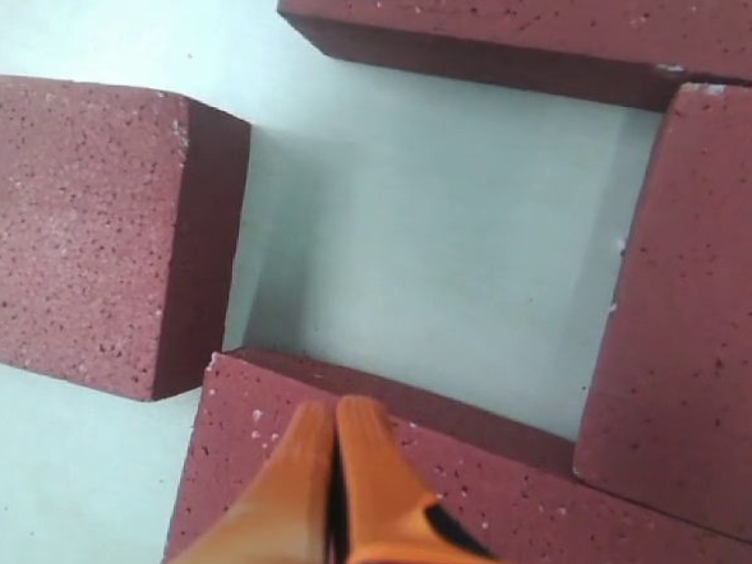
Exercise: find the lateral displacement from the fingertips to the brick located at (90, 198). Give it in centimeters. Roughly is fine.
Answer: Left 10 centimeters.
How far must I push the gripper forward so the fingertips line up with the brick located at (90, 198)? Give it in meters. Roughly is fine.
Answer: About 0.14 meters.
